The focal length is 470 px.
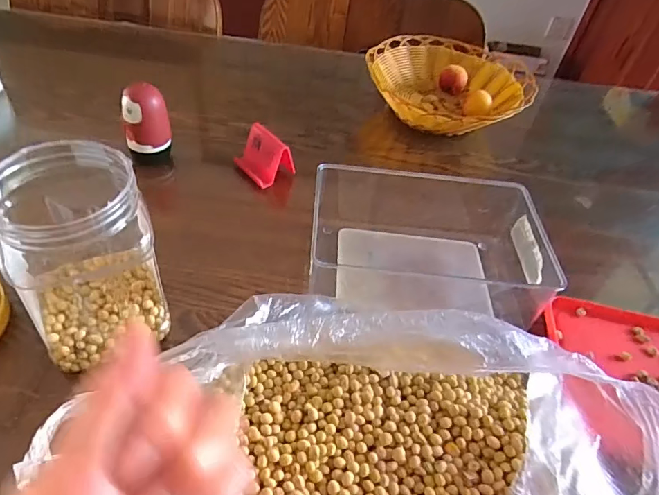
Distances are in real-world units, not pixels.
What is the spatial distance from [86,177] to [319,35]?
66.0 centimetres

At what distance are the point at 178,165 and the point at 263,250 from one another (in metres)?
0.188

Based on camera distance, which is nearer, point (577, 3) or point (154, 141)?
point (154, 141)

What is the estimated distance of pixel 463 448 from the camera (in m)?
0.314

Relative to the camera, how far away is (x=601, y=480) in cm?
31.4

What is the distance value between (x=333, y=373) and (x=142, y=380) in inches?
7.65

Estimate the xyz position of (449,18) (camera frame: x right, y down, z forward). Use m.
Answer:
(0.213, -0.408, 0.848)

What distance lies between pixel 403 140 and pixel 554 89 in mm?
1758

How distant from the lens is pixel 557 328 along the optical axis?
420 millimetres

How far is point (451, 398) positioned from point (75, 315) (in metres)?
0.285

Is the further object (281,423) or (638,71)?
(638,71)

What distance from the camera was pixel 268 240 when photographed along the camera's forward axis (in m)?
0.475

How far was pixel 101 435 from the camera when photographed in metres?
0.153

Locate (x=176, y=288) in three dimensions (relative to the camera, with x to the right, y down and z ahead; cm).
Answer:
(-14.0, 3.7, 41.7)

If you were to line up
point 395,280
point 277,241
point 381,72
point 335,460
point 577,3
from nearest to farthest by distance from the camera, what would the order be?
point 335,460 < point 395,280 < point 277,241 < point 381,72 < point 577,3

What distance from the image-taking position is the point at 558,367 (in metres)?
0.272

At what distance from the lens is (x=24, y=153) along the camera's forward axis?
11.73 inches

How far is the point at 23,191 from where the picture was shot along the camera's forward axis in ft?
1.046

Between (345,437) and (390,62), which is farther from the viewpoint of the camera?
(390,62)

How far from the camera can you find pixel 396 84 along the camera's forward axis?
0.678m

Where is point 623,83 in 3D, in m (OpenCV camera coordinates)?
(1.024, -0.573, 1.700)

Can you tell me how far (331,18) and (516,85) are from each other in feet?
1.280

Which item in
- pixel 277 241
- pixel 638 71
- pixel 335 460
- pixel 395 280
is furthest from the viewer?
pixel 638 71
